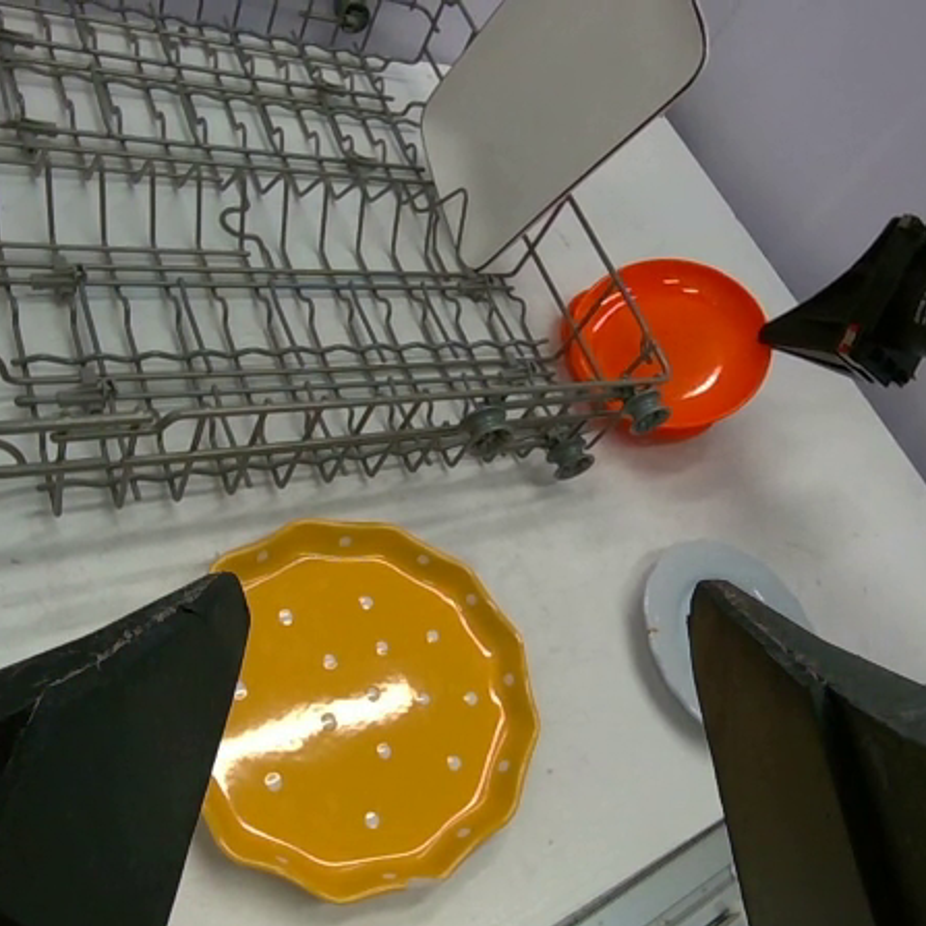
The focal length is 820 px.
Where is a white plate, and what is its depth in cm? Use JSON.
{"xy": [560, 77], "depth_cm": 54.7}
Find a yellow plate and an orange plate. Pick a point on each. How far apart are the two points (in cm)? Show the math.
Yellow plate: at (386, 724), depth ≈ 42.2 cm
Orange plate: at (703, 320), depth ≈ 64.0 cm
Offset across the image ≈ 34.1 cm
Depth offset = 64.0 − 42.2 = 21.8 cm
Distance = √(offset across the image² + depth offset²) = √(34.1² + 21.8²) = 40.5 cm
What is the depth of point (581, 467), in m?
0.551
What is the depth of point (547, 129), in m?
0.560
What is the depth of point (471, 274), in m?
0.637
